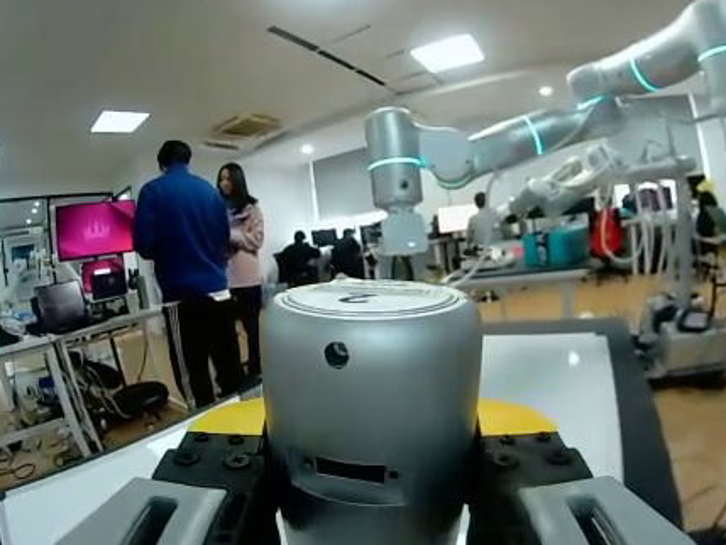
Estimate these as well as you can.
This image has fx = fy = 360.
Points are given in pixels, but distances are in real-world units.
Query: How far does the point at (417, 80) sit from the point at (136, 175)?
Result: Around 4.19 m
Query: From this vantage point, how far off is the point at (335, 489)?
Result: Around 0.07 m
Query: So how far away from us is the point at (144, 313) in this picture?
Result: Around 1.83 m
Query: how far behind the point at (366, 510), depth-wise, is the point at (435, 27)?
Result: Around 2.38 m
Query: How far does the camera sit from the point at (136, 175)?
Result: Around 4.46 m
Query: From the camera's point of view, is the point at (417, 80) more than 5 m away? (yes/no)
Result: No
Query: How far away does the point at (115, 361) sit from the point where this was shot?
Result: Around 2.09 m
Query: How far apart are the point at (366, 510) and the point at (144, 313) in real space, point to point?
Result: Around 2.20 m
